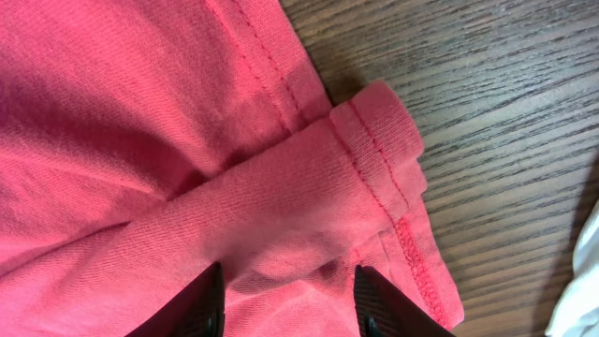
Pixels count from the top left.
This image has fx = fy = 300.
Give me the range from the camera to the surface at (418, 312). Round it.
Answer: About 0.06 metres from the camera.
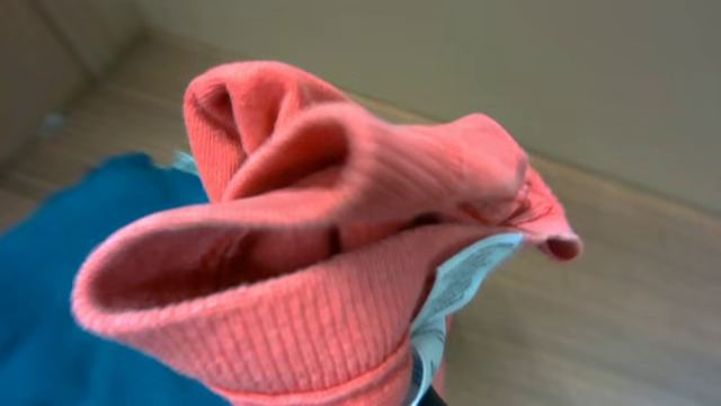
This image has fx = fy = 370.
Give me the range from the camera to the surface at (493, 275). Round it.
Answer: About 0.38 metres from the camera.
